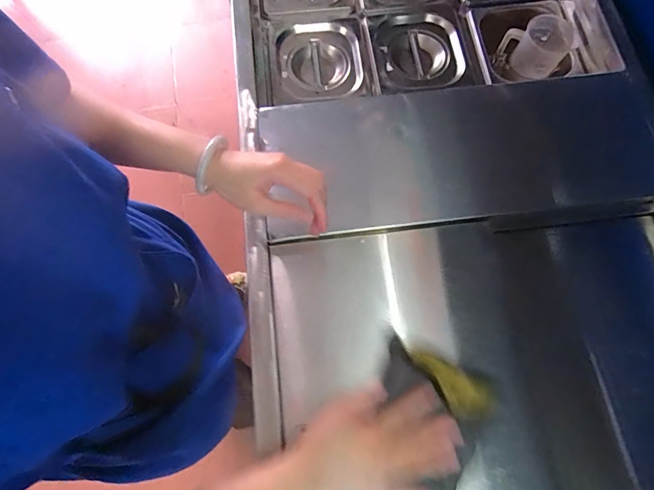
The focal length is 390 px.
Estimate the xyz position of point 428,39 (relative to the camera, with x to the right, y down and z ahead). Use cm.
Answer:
(17.1, -34.8, 66.2)

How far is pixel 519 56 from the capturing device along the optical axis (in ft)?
2.135

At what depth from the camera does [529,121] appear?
558 mm

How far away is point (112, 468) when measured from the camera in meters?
0.434

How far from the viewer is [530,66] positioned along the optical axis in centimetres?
65.5

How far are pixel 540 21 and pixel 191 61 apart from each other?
1345 mm

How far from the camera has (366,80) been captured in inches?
24.12

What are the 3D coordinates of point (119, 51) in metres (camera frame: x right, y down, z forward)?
(-0.903, -0.844, 1.704)

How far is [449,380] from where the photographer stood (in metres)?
0.425

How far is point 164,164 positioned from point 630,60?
0.680m

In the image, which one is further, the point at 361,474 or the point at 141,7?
the point at 141,7

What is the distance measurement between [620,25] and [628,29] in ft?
0.051

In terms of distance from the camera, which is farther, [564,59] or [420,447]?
[564,59]

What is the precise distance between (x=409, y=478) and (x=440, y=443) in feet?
0.154

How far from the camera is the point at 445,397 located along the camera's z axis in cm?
42.1

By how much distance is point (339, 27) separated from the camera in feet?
2.147

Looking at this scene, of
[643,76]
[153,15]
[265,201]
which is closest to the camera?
[265,201]

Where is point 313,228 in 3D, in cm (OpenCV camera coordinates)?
(-1.3, -1.7, 38.8)

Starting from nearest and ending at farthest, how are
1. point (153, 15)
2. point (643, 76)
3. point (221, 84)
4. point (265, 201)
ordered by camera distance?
1. point (265, 201)
2. point (643, 76)
3. point (221, 84)
4. point (153, 15)

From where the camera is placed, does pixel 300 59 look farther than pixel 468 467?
Yes

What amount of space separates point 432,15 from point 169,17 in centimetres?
151.2

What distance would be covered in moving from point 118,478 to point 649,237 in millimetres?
743

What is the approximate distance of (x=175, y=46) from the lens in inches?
62.30
